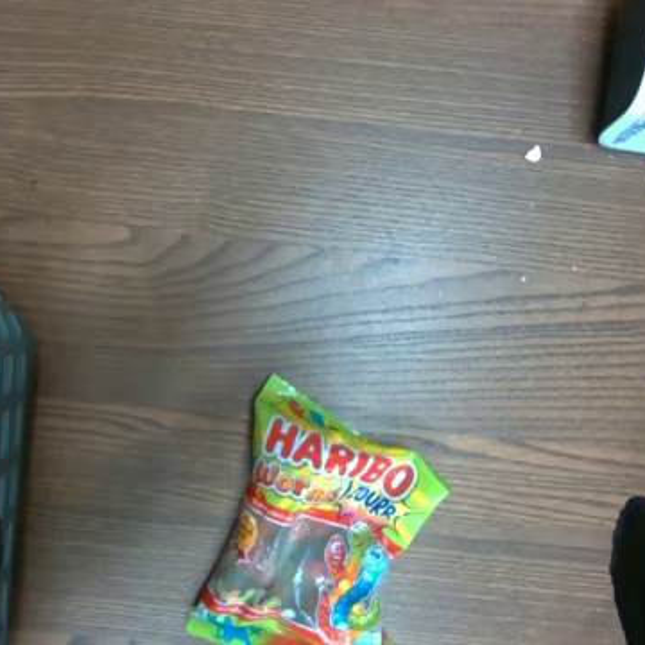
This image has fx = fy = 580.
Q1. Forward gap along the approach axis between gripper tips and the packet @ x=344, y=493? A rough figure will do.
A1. around 0.22 m

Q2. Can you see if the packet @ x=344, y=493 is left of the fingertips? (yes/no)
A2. no

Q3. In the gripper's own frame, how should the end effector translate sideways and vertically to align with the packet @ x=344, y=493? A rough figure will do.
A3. right 0.03 m, down 0.19 m

